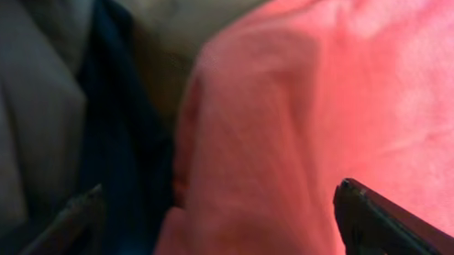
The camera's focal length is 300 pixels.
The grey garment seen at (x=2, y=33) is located 7.8 cm from the end effector's fingertips.
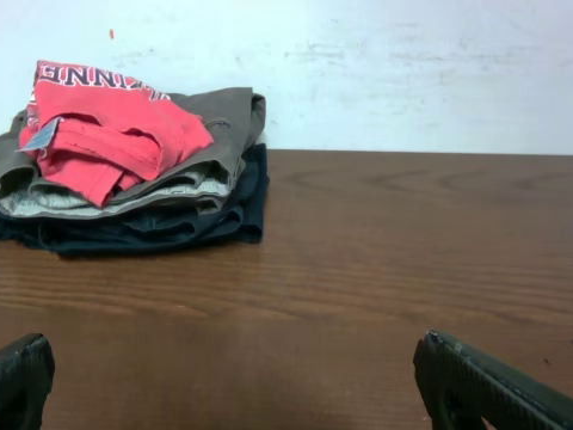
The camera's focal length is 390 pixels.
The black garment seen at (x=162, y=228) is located 26.6 cm from the end effector's fingertips.
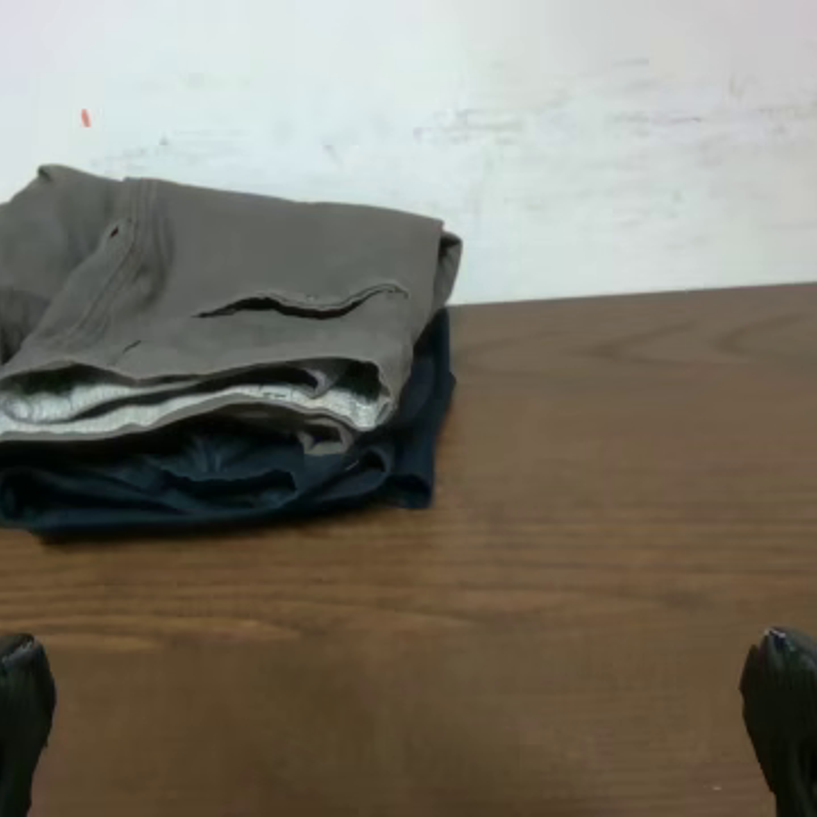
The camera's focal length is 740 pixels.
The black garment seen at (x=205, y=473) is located 27.1 cm from the end effector's fingertips.
